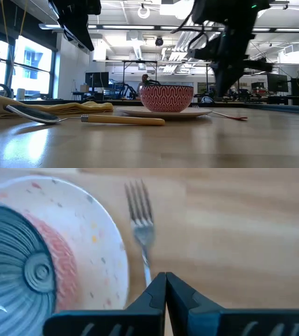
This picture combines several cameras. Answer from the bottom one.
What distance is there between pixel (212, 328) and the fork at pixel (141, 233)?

12.6 cm.

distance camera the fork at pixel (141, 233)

15.7 cm.

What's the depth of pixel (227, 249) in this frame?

14.8 cm.

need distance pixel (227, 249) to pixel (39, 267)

19.4 cm.

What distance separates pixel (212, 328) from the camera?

4.1 cm.

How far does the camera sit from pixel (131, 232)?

15.9 cm.

